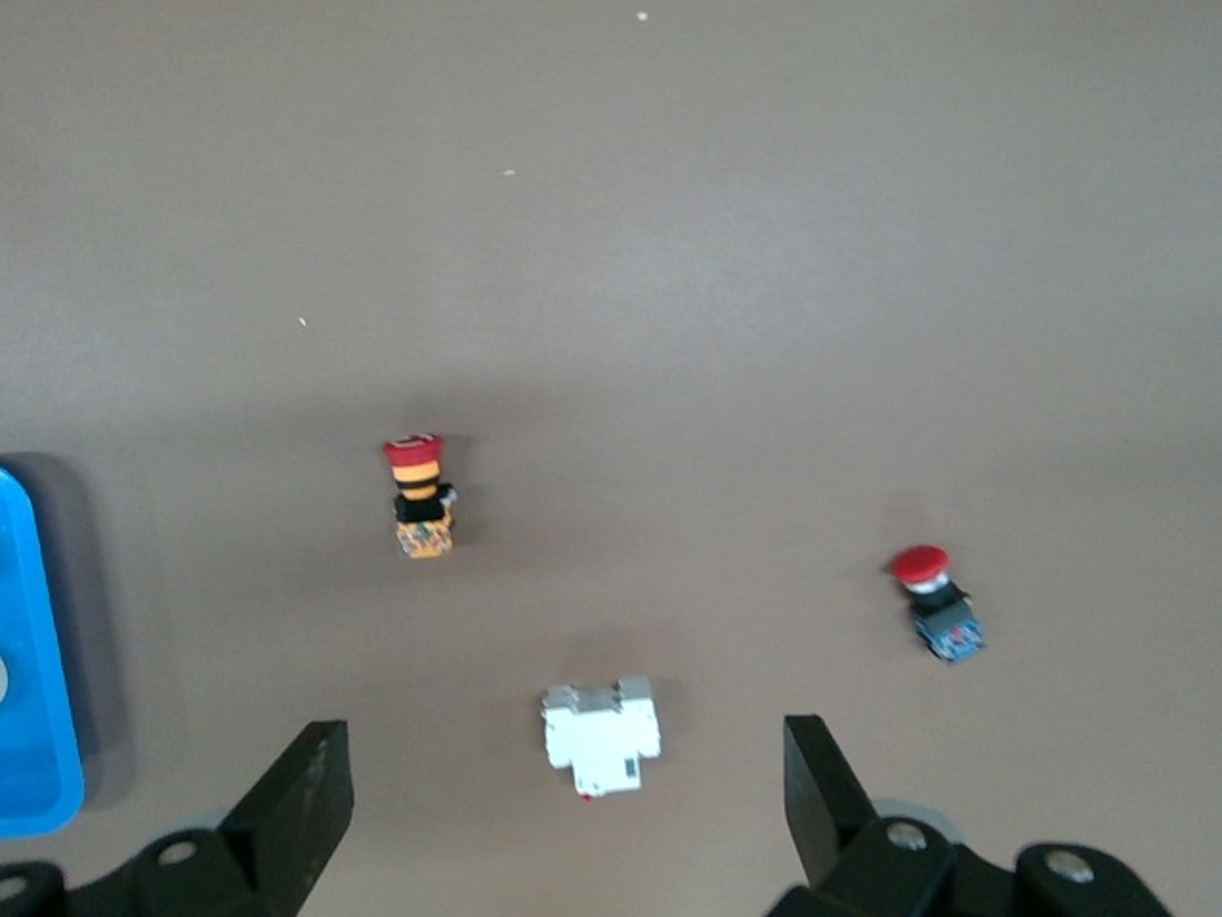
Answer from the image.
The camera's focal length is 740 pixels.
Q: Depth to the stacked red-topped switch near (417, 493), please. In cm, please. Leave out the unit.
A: 48
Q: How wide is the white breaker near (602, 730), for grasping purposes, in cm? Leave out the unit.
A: 8
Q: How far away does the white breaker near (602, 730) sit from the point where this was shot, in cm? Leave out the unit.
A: 51
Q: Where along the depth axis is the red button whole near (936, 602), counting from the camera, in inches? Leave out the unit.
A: 20
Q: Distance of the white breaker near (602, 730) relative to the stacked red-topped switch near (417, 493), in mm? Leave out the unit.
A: 205
